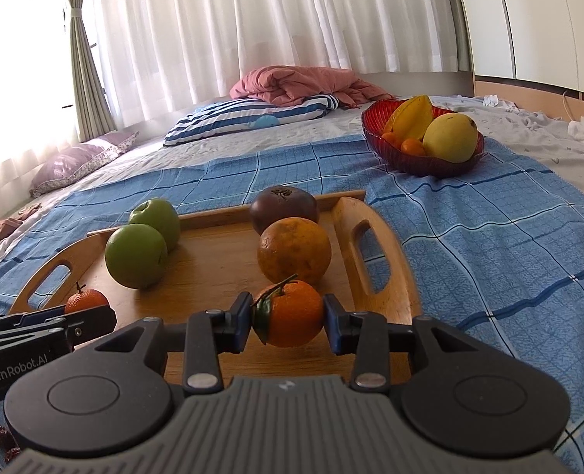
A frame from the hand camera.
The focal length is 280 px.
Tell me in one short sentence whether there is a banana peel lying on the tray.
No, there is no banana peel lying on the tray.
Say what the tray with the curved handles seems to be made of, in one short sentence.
The tray seems to be made of wood.
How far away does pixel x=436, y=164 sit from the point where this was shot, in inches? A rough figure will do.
Roughly 14 in from the viewpoint.
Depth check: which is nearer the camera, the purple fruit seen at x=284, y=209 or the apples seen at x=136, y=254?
The apples.
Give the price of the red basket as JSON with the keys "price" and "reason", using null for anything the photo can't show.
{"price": null, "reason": "The photo doesn't show what the basket cost."}
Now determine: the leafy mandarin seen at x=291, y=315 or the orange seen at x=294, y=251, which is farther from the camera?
The orange, I'd say.
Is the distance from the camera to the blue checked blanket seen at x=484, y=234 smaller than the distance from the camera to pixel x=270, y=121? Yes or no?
Yes
